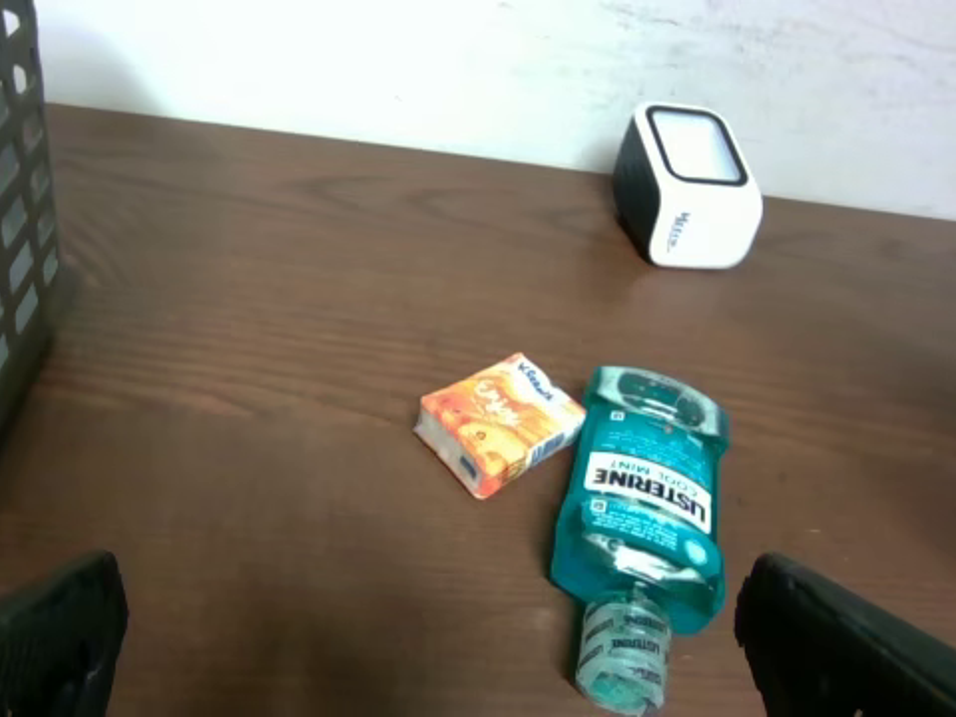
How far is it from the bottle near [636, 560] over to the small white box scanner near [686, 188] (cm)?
Roughly 31.4 cm.
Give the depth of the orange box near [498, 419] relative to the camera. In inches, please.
Roughly 12.4 in.
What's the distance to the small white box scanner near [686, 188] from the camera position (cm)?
Roughly 47.0 cm.
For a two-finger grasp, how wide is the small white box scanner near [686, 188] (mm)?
Roughly 112 mm.
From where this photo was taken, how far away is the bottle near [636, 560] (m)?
Roughly 0.256 m.
